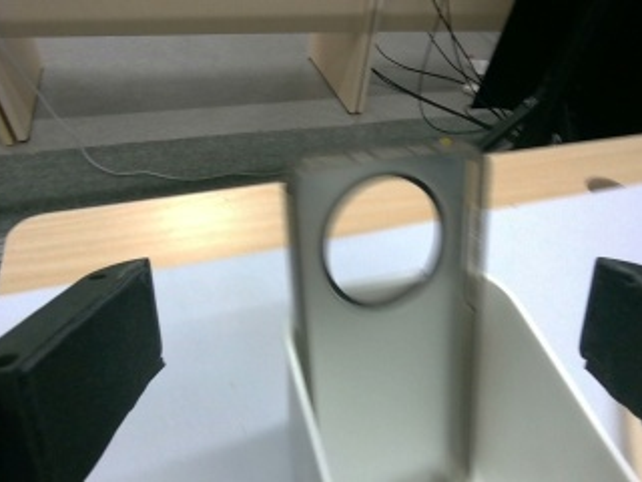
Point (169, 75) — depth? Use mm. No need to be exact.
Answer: 1879mm
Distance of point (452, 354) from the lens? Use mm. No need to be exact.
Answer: 188mm
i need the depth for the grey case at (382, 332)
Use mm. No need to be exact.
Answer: 173mm
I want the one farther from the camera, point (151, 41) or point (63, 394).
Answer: Point (151, 41)
